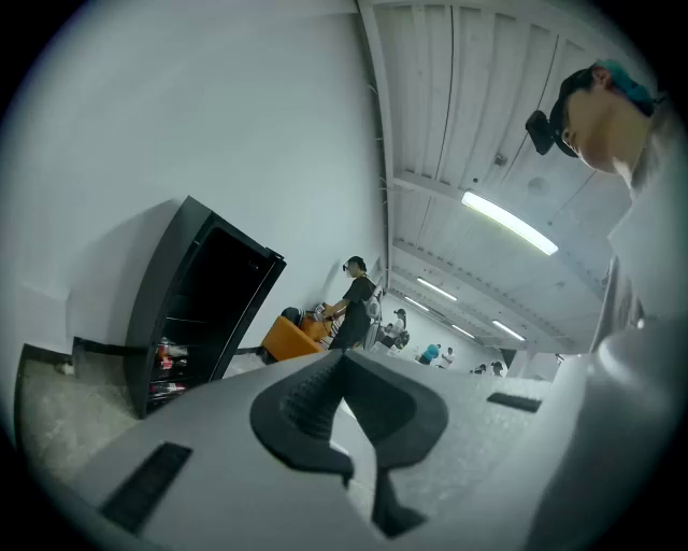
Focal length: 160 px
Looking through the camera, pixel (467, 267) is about 2.69 metres away.
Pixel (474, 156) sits 1.12 metres from the camera.
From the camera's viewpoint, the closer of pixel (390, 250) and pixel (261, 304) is pixel (261, 304).
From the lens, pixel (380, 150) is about 1.61 metres away.
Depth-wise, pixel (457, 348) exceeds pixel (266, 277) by 3.62 metres.
